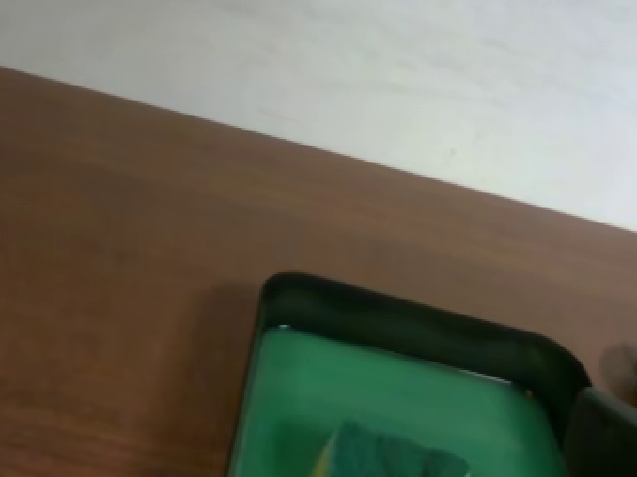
**Question:** Depth reading at the point at (224,299)?
**Answer:** 39.0 cm.

**Question:** What distance separates the point at (630,215) from the camera?
**Answer:** 66.6 cm.

**Question:** Is the separation between the point at (275,207) and the camera under 21 cm? (Y/N)
**Answer:** N.

**Question:** What is the Euclidean distance between the point at (224,299) and the point at (113,472)?
**Answer:** 14.2 cm.

**Question:** closer one? the point at (113,472) / the point at (186,288)
**Answer:** The point at (113,472).

**Question:** Depth estimate for the point at (506,72), please.
**Answer:** 59.3 cm.

**Question:** So is the point at (404,21) further from the camera than 30 cm, would you say? (Y/N)
**Answer:** Y.

